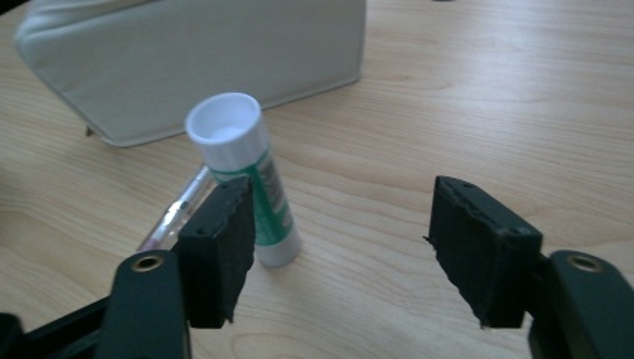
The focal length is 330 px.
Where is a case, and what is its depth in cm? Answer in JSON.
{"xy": [187, 60], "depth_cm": 20.4}
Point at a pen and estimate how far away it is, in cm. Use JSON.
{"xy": [175, 213], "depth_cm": 19.9}
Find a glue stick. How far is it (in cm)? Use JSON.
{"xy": [266, 196], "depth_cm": 13.5}
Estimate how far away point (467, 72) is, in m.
0.261
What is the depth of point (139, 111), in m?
0.226
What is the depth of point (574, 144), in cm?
20.5
